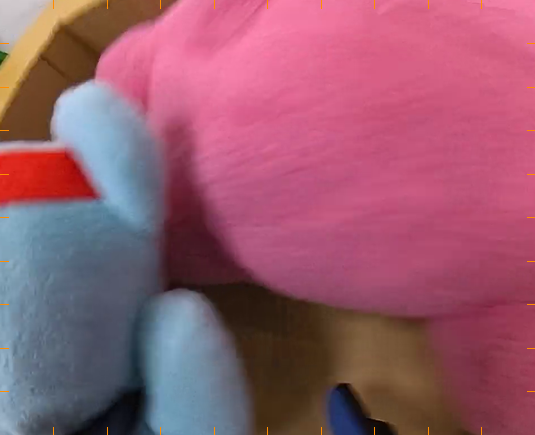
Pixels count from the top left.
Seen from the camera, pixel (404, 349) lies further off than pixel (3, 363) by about 7.7 cm.
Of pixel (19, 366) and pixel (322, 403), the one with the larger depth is pixel (322, 403).
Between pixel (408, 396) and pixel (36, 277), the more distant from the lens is pixel (408, 396).
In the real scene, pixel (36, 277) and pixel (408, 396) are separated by 14.7 cm, point to point.
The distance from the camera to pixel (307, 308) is 16.0 cm.
